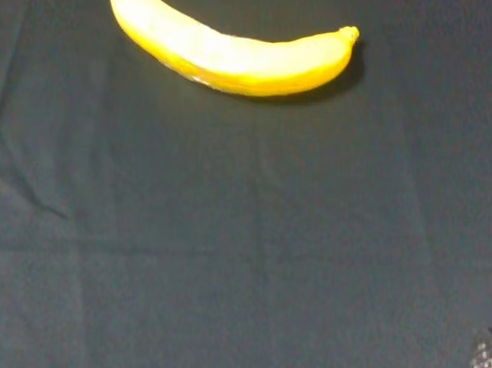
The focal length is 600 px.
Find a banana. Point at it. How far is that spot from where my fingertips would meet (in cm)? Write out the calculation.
Where the fingertips would meet: at (227, 367), depth: about 12.0 cm
Banana: at (231, 51), depth: about 42.3 cm
Forward = object depth - fingertip depth = 42.3 - 12.0 = 30.3 cm
Right of the fingertips: about 1.5 cm
Down from the fingertips: about -14.5 cm
Distance = sqrt(forward^2 + right^2 + down^2) = sqrt(30.3^2 + 1.5^2 + (-14.5)^2) = 33.6 cm
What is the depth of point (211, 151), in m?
0.428
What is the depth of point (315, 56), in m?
0.412
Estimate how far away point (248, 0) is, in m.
0.483
